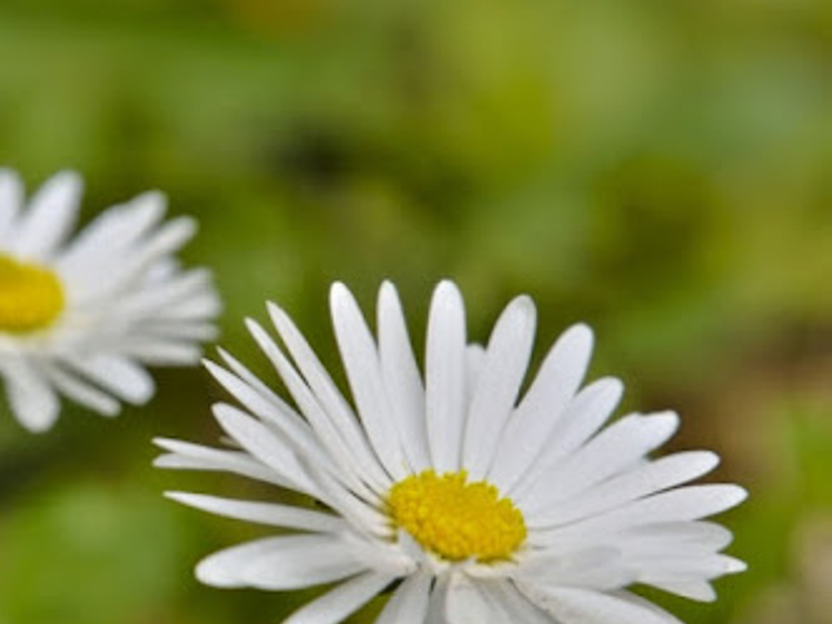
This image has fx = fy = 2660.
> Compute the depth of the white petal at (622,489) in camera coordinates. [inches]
Its depth is about 4.2 in.
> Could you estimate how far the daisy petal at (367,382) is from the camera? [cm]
10.8 cm.
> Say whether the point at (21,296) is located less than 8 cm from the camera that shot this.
No.
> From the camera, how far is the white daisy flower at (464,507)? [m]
Depth: 0.105 m.
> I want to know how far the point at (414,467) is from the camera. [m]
I'd estimate 0.109 m.
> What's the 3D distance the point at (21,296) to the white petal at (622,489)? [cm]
About 3.3 cm apart.
